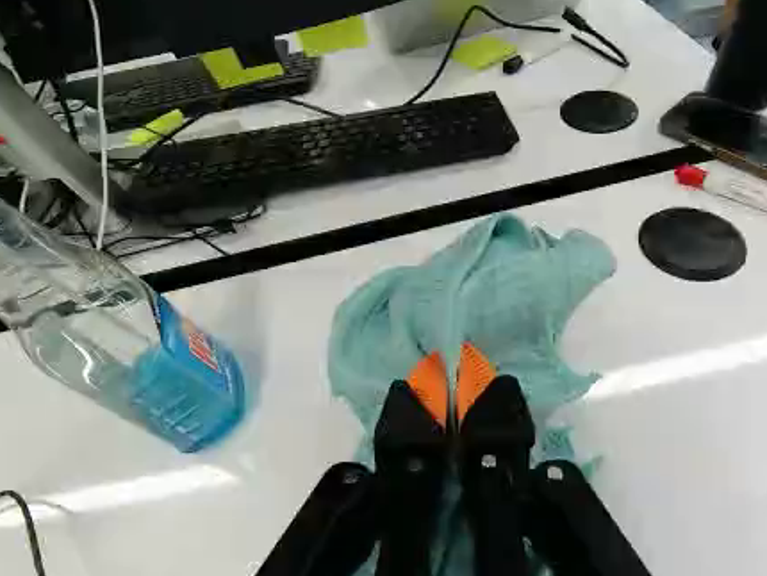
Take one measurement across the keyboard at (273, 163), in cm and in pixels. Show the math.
Actual size ≈ 42.7 cm
Edges: (130, 188), (511, 122)
Size in the image = √((511 − 130)² + (188 − 122)²) = 387 px
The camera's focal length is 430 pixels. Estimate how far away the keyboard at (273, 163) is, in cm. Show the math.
Depth = focal length × actual size / size in the image = 430 × 42.7 / 387 = 47.4 cm
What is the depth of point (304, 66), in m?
0.629
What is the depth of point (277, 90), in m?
0.606
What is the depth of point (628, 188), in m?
0.438
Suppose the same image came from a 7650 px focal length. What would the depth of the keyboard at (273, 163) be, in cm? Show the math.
Depth = focal length × actual size / size in the image = 7650 × 42.7 / 387 = 844.1 cm
